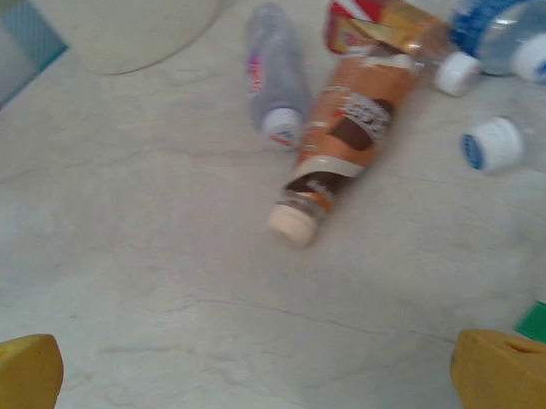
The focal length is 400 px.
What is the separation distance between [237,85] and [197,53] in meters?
0.104

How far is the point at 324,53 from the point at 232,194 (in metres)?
0.192

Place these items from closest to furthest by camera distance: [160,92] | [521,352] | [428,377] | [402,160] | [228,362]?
[521,352]
[428,377]
[228,362]
[402,160]
[160,92]

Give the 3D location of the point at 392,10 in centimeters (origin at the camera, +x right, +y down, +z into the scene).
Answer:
(9.7, -15.7, 32.4)

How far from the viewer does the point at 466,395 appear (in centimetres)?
9.1

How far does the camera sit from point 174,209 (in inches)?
13.39

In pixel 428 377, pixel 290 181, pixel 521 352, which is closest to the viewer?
pixel 521 352

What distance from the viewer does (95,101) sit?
1.590 feet

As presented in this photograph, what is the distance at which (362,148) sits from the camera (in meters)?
0.277

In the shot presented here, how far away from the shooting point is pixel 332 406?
22.0cm

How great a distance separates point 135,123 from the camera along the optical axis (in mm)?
432

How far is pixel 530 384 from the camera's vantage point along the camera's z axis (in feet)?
0.234

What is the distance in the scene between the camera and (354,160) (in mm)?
277

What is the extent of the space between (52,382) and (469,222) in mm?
254

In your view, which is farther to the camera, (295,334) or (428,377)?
(295,334)

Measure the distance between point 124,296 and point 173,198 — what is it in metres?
0.094

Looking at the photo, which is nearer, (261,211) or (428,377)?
(428,377)

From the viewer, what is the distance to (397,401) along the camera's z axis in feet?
0.703

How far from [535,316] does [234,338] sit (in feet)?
0.545

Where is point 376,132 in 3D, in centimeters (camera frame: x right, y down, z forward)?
(7.2, -5.0, 27.8)

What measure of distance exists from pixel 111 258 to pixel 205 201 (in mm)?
92

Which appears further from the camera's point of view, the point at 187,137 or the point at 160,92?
the point at 160,92

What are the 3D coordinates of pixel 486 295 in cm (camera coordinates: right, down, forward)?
(12.4, 5.3, 23.5)
